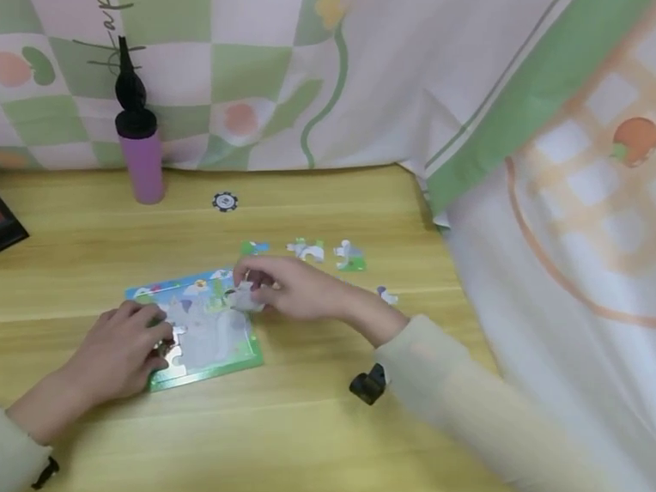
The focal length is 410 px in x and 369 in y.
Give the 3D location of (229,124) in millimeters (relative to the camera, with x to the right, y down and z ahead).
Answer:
(-130, -182, 535)

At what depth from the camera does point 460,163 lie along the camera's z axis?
2.001 feet

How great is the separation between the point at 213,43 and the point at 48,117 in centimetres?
24.1

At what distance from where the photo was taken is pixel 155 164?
522mm

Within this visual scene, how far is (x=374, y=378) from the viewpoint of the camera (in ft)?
1.340

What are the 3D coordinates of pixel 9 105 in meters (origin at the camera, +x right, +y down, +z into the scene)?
(-0.370, -0.187, 0.413)

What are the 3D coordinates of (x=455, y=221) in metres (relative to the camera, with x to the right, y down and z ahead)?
(0.179, -0.039, 0.659)

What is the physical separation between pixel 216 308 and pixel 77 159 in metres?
0.319

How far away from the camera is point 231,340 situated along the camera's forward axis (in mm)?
508

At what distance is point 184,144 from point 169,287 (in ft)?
0.789

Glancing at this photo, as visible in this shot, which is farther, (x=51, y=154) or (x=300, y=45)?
(x=51, y=154)

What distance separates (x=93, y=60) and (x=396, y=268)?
492mm

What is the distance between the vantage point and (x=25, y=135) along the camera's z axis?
1.523ft

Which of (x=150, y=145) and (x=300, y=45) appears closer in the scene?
(x=300, y=45)

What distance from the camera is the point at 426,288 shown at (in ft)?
2.084

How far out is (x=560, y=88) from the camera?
48.8 centimetres

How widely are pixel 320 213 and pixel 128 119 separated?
325 mm

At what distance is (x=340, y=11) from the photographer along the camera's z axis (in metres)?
0.410

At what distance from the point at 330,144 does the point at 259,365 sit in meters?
0.364

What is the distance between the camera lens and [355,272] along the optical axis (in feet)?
2.025
